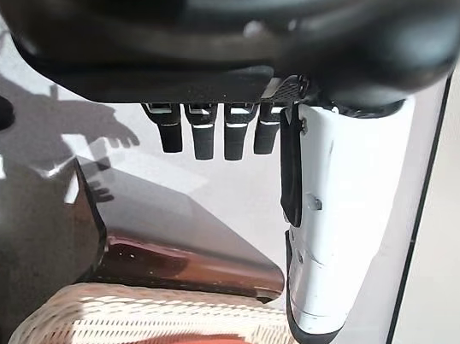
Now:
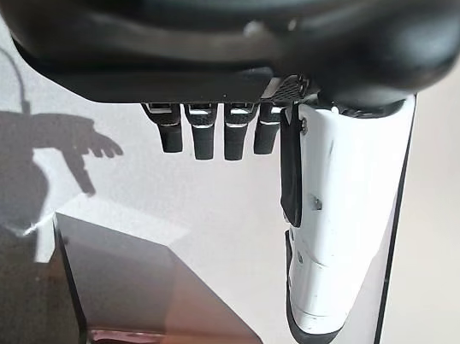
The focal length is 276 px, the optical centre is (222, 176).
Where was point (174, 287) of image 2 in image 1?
[194, 221]
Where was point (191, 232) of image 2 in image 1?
[211, 182]
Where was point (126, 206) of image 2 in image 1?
[144, 153]
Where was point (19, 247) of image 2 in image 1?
[44, 187]
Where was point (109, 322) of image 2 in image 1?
[127, 231]
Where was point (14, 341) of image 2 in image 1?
[45, 274]
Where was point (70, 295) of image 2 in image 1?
[90, 212]
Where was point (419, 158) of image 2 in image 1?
[455, 114]
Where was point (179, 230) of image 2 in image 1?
[199, 180]
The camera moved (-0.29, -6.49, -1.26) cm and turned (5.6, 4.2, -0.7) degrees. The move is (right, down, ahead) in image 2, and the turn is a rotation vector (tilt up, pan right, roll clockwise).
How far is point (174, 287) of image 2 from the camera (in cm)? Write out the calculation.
In image 1: (194, 221)
Lens distortion: small
Without the rotation = (194, 221) rotated by (-5.6, -4.2, 0.7) degrees = (172, 249)
Parallax in y = 249 - 287 = -38 px
Pixels from centre = 249 - 176 = 73 px
Depth = (focal length * move down - pixels from centre * move ahead) / parallax = (276 * (-6.49) - 73 * (-1.26)) / (-38) = (-1791.24 - (-91.98)) / (-38) = -1699.26 / (-38) = 44.7 cm
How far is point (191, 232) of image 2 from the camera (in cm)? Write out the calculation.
In image 1: (211, 182)
Lens distortion: small
Without the rotation = (211, 182) rotated by (-5.6, -4.2, 0.7) degrees = (190, 209)
Parallax in y = 209 - 232 = -23 px
Pixels from centre = 209 - 176 = 33 px
Depth = (focal length * move down - pixels from centre * move ahead) / parallax = (276 * (-6.49) - 33 * (-1.26)) / (-23) = (-1791.24 - (-41.58)) / (-23) = -1749.66 / (-23) = 76.1 cm
